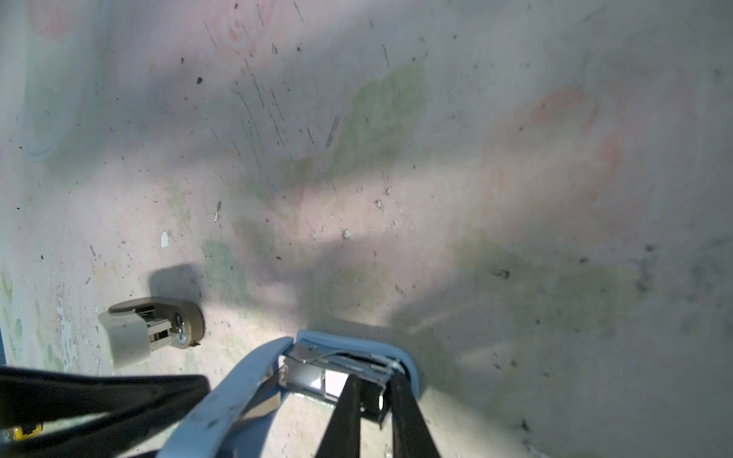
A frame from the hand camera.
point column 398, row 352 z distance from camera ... 10.2 cm
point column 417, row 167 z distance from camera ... 9.5 cm
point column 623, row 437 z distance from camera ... 7.5 cm
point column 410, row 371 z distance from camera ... 10.0 cm
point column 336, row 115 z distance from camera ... 10.8 cm
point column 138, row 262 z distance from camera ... 19.6 cm
